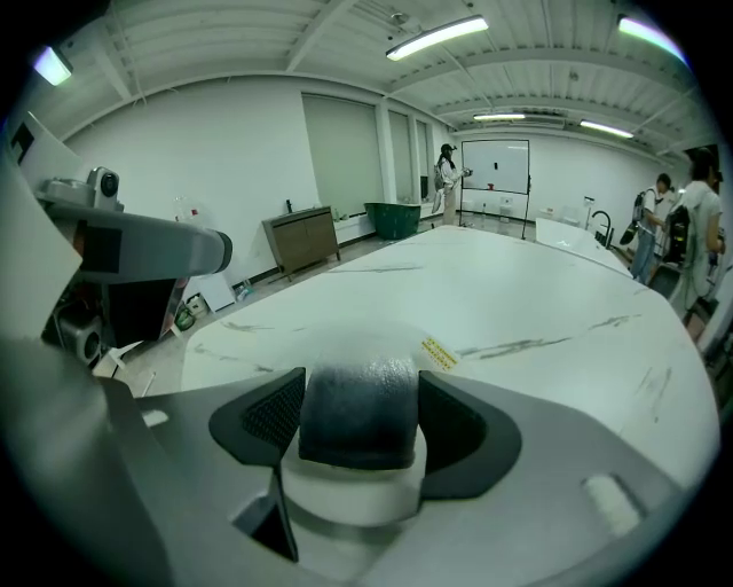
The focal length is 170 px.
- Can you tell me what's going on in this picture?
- A wide fisheye view from a gripper holding a dark object looks over a big pale table in a white-walled room, with a whiteboard, a wooden cabinet and a few people standing in the background.
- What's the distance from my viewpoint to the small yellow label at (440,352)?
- 15 cm
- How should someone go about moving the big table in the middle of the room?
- Clear the top first and have two or more people lift it together, since it looks large and heavy.
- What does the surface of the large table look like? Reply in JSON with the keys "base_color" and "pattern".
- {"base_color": "white", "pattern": "grey marble-like veins"}
